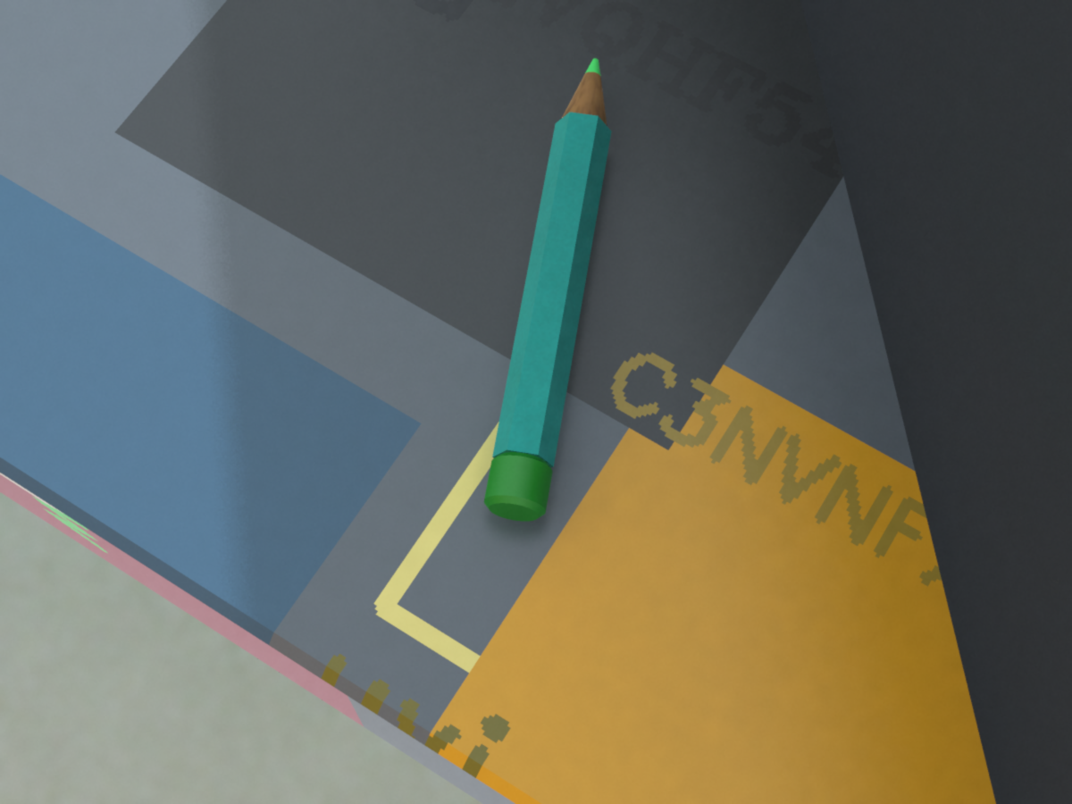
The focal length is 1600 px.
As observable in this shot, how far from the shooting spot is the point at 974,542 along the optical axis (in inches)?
9.74

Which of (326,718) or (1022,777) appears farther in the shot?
(326,718)

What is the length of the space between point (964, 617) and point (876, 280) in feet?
0.206

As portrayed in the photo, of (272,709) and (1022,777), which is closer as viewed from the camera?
(1022,777)

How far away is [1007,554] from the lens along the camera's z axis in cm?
23.3

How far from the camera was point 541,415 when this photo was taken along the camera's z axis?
0.881 ft

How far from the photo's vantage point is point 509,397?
0.894ft

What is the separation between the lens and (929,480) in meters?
0.267

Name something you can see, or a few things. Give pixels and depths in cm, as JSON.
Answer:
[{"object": "pencil", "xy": [550, 308], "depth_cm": 27.6}]

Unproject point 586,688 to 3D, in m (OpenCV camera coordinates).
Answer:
(0.008, 0.047, 0.261)

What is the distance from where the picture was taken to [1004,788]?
9.76 inches

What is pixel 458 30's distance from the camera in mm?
311

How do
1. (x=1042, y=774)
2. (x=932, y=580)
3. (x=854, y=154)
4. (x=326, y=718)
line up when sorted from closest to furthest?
(x=1042, y=774), (x=932, y=580), (x=854, y=154), (x=326, y=718)

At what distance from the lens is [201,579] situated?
268mm

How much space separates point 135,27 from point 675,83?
10.6cm

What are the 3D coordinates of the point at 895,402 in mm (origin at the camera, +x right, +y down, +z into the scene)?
(63, 0, 280)

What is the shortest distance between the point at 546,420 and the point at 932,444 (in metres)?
0.064

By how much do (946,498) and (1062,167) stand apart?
0.078 metres
